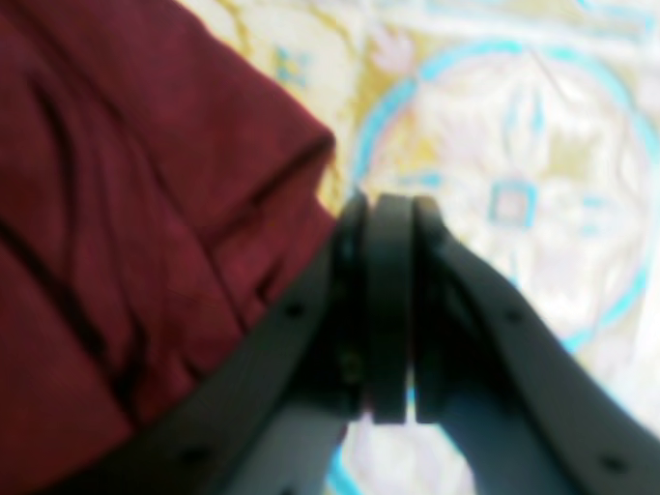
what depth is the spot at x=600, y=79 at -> Its depth is about 134 millimeters.
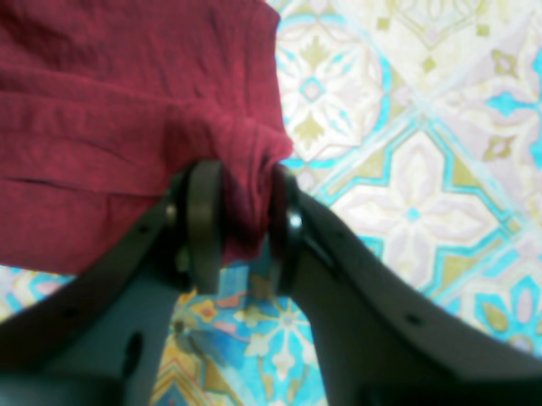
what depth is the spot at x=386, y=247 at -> Its depth is about 177 millimeters.
